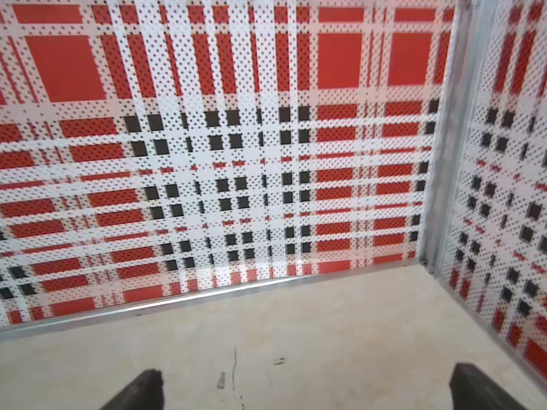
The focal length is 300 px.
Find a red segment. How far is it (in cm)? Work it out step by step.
Position in the image: (64, 58)
Endpoints: (39, 75), (93, 59)
Size in the image = sqrt((93 - 39)**2 + (75 - 59)**2) = 56 px
True size ~ 6.9 cm
Depth = focal length * true size / size in the image = 300 * 6.9 / 56 = 37.0 cm
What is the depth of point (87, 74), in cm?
38.6
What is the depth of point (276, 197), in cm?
53.1
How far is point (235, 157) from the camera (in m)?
0.48
